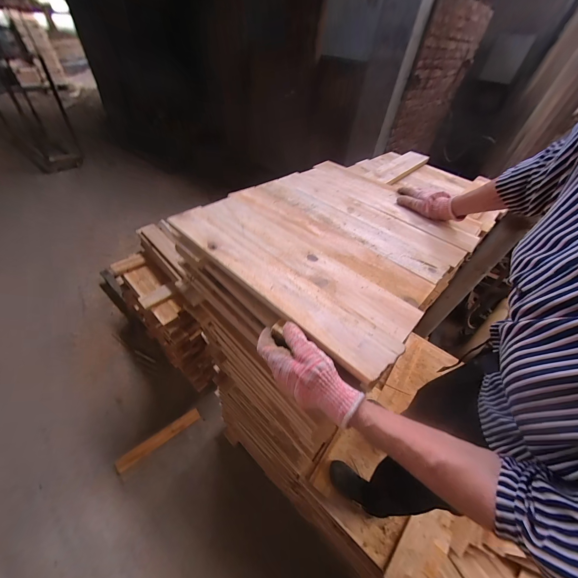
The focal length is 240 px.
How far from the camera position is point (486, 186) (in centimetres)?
48.4

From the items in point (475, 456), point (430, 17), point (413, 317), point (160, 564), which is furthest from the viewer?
point (430, 17)

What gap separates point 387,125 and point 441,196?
1.859m

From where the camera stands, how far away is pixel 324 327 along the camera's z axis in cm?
35.7

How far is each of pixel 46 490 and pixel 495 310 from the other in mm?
3340

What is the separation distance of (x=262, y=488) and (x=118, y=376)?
1.219 metres

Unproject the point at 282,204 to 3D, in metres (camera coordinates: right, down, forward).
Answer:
(-0.015, -0.207, 0.597)

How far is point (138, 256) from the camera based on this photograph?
4.294ft

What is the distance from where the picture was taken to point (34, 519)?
1265mm

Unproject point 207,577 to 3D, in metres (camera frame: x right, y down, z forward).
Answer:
(-0.403, 1.418, 1.203)

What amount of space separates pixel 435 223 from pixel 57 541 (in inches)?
86.06

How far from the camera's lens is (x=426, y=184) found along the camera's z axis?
0.848 metres

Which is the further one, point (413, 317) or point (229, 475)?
point (229, 475)

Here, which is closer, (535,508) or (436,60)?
(535,508)

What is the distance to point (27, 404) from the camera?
1.651m

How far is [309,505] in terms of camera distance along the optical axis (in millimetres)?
963

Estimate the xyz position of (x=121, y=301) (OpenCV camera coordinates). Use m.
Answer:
(-1.589, 0.122, 2.315)

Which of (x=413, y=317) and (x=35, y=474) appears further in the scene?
(x=35, y=474)

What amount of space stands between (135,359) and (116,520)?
0.910 metres

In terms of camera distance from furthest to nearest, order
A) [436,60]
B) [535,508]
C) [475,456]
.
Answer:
1. [436,60]
2. [475,456]
3. [535,508]

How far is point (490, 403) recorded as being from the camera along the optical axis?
1.301 ft

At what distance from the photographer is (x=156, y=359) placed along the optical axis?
188.7 centimetres

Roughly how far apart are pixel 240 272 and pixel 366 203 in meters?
0.406
